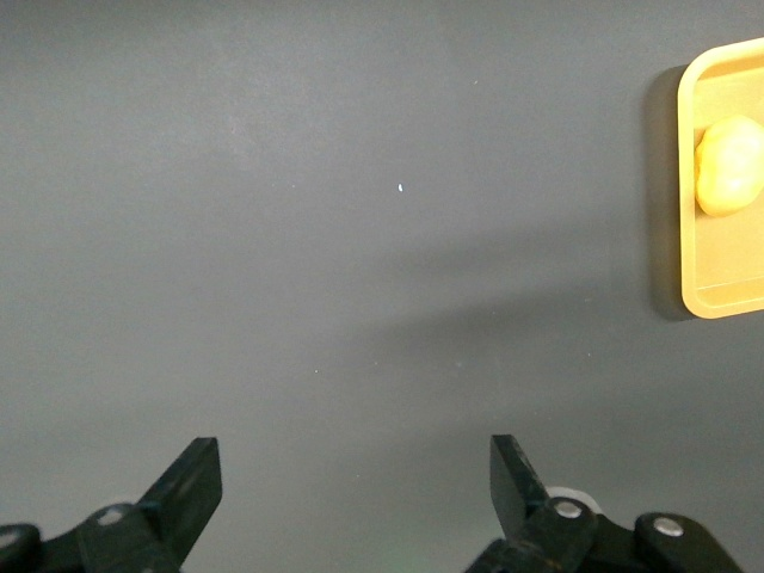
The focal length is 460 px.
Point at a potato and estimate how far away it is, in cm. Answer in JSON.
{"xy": [728, 165], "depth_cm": 42.5}
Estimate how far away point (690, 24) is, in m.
0.435
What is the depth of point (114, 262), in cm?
48.1
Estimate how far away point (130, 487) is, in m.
0.556
